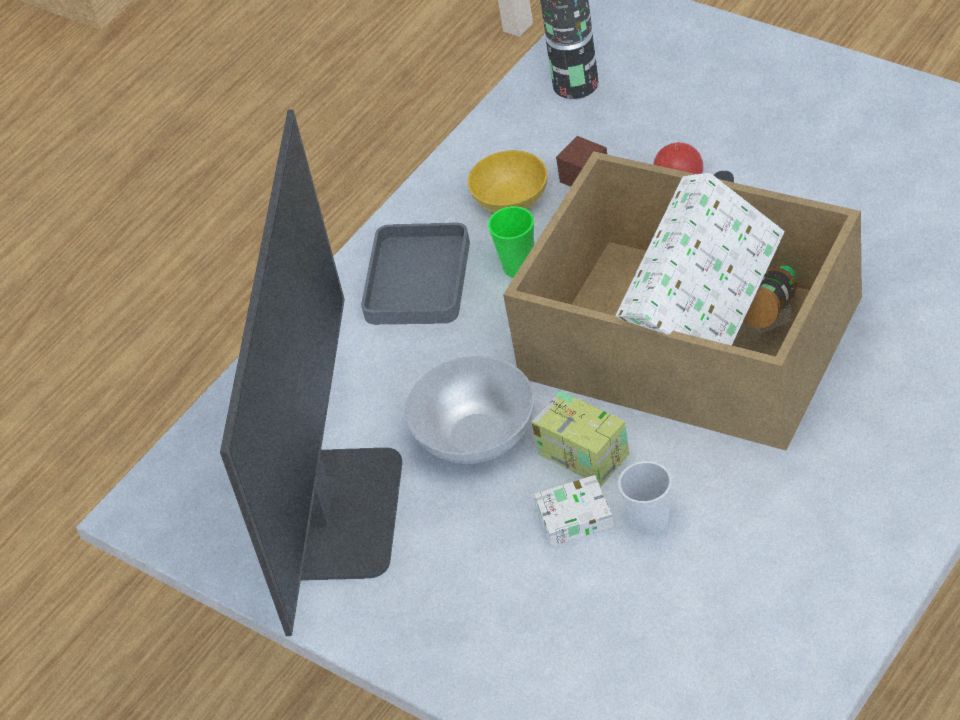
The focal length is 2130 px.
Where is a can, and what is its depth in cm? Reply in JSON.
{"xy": [573, 68], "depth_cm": 334.3}
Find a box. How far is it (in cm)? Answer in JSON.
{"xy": [580, 437], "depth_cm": 282.6}
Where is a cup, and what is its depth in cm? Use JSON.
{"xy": [512, 237], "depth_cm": 307.0}
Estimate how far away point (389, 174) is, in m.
4.261
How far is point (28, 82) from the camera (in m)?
4.629
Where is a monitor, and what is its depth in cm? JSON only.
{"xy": [296, 410], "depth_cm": 267.5}
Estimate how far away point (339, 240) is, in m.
4.152
